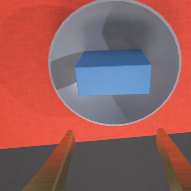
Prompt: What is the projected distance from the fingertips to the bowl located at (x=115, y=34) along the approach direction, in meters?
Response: About 0.157m.

